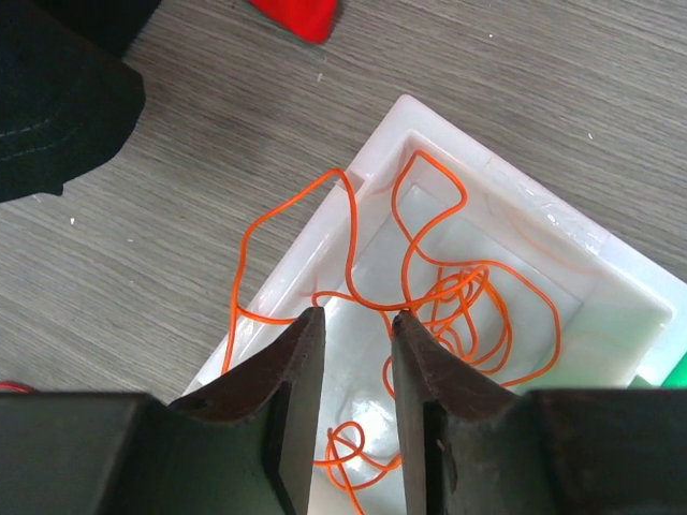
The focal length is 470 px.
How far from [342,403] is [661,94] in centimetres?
21.3

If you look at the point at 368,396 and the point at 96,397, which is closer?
the point at 96,397

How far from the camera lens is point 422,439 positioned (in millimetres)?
71

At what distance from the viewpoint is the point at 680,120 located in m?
0.21

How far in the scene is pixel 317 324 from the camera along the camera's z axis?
130mm

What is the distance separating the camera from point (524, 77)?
0.733ft

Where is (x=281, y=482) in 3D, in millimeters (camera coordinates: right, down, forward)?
(-9, 35, 72)

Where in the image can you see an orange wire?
(451, 290)

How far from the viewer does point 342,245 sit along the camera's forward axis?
0.17 m

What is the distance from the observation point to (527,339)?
214 millimetres

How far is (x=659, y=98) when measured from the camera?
212 millimetres

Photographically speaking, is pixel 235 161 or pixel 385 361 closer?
pixel 385 361

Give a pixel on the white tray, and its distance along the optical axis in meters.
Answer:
[613,274], 0.142 meters

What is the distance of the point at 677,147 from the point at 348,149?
0.515ft

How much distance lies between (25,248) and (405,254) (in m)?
0.21

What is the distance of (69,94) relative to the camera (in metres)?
0.12

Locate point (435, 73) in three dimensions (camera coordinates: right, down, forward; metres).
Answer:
(0.046, -0.092, 0.231)

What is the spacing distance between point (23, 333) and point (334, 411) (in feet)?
0.59

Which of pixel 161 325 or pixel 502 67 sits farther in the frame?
pixel 161 325
